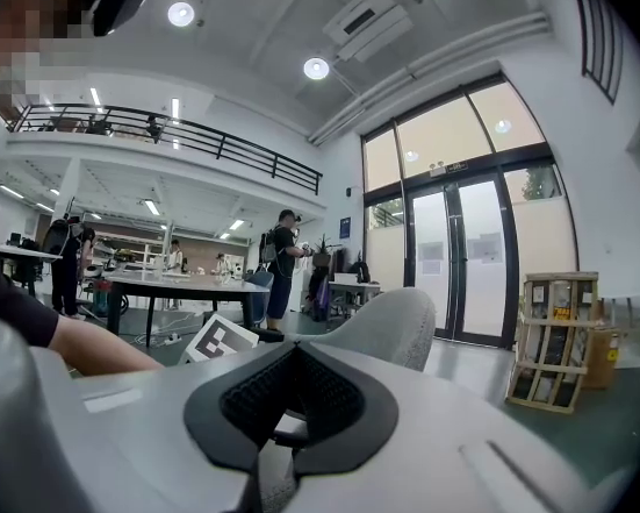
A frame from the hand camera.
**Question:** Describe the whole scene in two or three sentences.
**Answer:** A wide-angle view shows a tall, bright indoor workspace with white walls, a railed upper level and large glass double doors. A black gripper-like part is in the foreground near a grey chair, with a black-and-white marker behind it. Several people are standing farther back among tables, and a wooden crate sits to the right of the doors.

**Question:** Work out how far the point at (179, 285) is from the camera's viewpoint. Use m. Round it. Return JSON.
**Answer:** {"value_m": 0.5}

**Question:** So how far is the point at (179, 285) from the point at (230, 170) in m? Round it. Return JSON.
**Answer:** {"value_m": 3.2}

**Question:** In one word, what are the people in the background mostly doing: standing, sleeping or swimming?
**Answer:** Standing

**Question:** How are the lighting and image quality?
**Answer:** Brightly lit, slightly soft, with fisheye distortion

